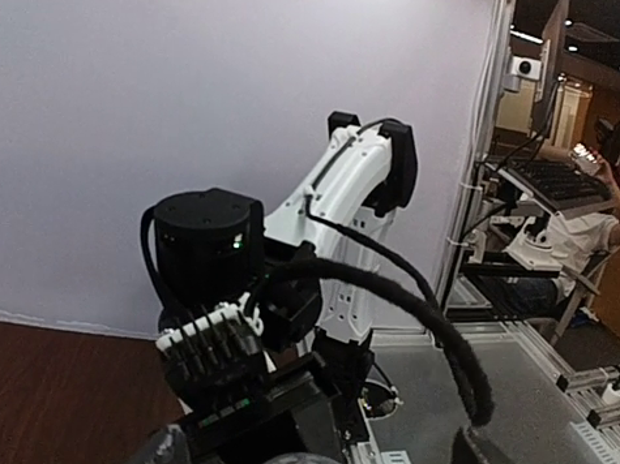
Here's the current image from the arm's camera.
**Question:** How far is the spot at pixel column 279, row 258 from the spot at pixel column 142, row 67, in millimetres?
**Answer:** about 489 mm

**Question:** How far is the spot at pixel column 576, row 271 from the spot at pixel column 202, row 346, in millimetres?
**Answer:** about 1633 mm

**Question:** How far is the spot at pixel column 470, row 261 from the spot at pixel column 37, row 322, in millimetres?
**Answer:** about 1169 mm

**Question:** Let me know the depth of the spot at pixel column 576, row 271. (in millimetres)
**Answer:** about 1418 mm

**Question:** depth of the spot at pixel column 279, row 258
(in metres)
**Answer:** about 0.349 m

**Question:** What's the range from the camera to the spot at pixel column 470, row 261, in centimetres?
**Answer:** about 128.8 cm

